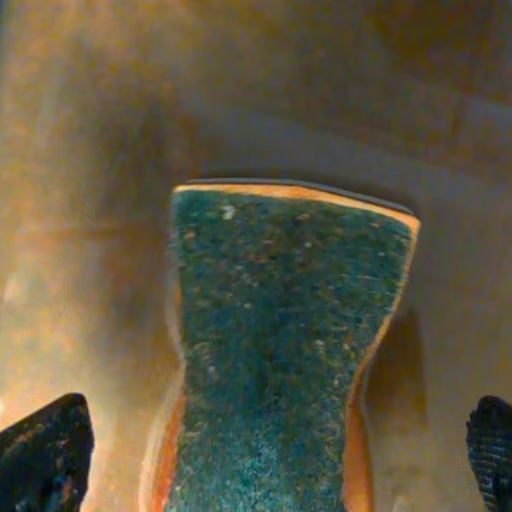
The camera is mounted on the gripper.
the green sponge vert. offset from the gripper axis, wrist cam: up by 0.03 metres
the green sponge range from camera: 0.10 metres
